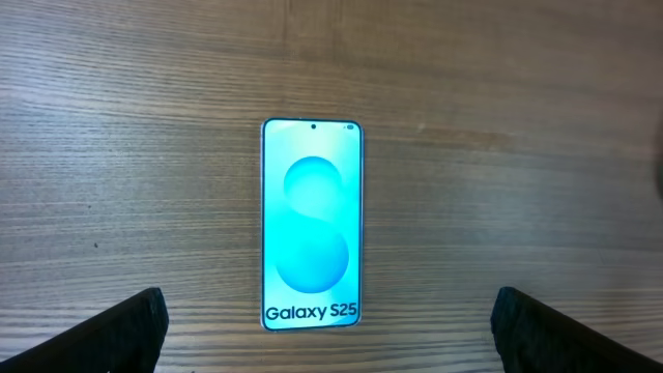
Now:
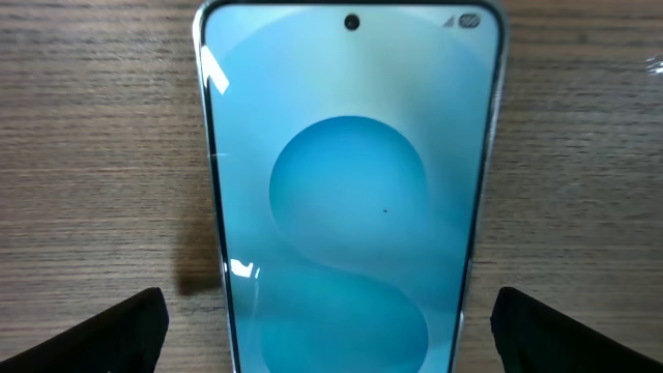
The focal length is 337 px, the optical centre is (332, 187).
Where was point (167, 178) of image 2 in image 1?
[239, 181]
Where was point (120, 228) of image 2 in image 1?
[216, 203]
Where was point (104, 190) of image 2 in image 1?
[212, 185]
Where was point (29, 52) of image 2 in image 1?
[195, 132]
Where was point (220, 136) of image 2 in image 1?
[264, 163]
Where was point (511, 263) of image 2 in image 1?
[378, 219]
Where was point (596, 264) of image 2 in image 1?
[412, 219]
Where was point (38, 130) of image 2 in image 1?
[191, 160]
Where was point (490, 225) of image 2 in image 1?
[368, 201]
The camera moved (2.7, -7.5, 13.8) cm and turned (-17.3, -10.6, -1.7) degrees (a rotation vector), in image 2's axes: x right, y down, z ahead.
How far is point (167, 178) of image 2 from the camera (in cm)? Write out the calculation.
Match in image 1: (239, 181)
Lens distortion: small
Corrected for the turn = (239, 181) rotated by (17.3, 10.6, 1.7) degrees = (303, 75)
Disparity in x = 303 − 167 = 136 px
Pixels from centre = 303 − 332 = -29 px
Depth = (focal length × move right − pixels from centre × move ahead) / disparity = (337 × 2.7 − (-29) × 13.8) / 136 = (909.9 − (-400.2)) / 136 = 1310.1 / 136 = 9.6 cm
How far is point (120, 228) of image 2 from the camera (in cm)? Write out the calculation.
Match in image 1: (216, 203)
Lens distortion: small
Corrected for the turn = (216, 203) rotated by (17.3, 10.6, 1.7) degrees = (281, 98)
Disparity in x = 281 − 120 = 161 px
Pixels from centre = 281 − 332 = -51 px
Depth = (focal length × move right − pixels from centre × move ahead) / disparity = (337 × 2.7 − (-51) × 13.8) / 161 = (909.9 − (-703.8)) / 161 = 1613.7 / 161 = 10.0 cm
